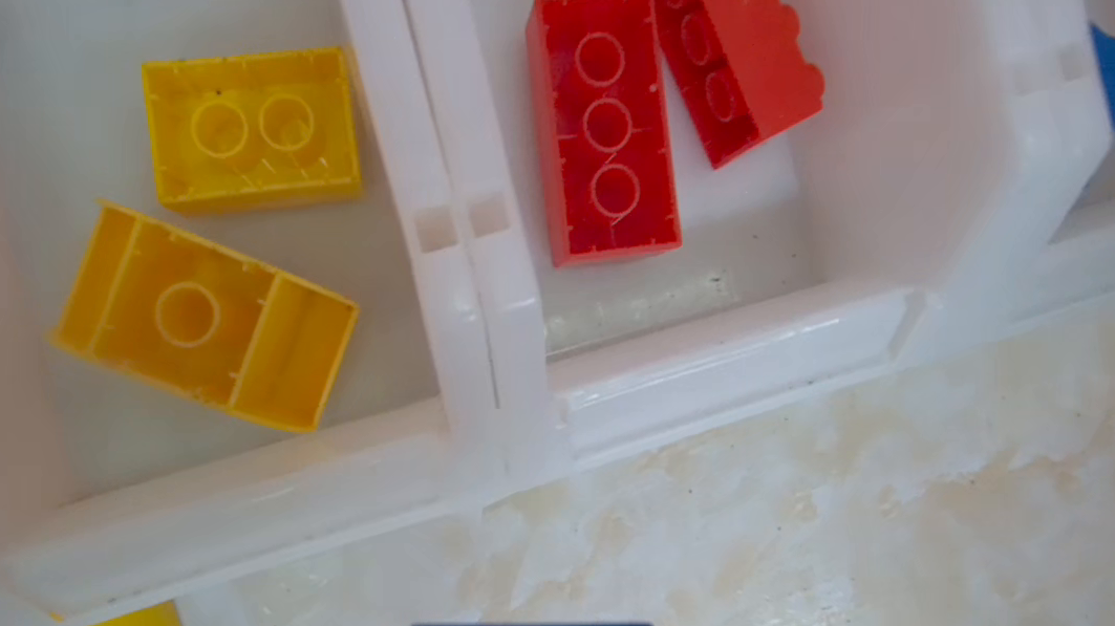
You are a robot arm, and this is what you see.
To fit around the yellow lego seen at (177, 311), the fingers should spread 31 millimeters.
